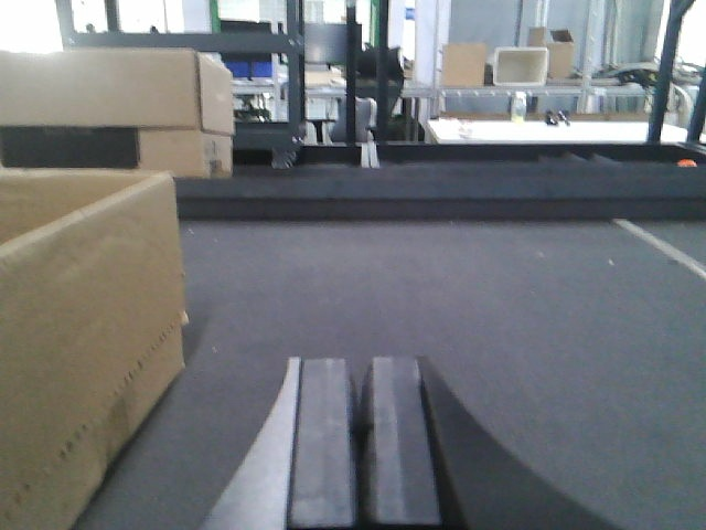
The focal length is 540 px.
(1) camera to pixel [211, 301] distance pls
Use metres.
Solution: 0.675
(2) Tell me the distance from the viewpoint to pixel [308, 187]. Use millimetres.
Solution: 965
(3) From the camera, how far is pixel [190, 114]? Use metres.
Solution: 0.958
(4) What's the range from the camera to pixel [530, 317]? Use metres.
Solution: 0.635
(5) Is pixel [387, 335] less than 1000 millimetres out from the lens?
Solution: Yes.
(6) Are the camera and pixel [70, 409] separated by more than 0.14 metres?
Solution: Yes.
